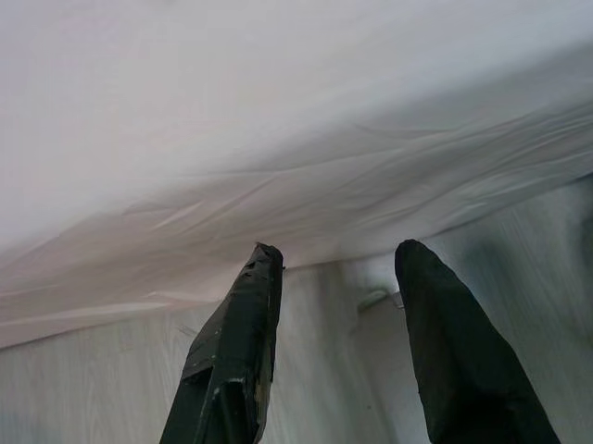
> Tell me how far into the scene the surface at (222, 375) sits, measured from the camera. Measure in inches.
2.5 in
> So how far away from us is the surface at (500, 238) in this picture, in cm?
55.0 cm
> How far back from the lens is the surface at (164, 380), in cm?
60.8 cm
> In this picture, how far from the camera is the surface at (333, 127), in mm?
196 mm
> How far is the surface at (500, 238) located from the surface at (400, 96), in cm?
44.5 cm
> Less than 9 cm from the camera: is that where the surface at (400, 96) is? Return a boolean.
False
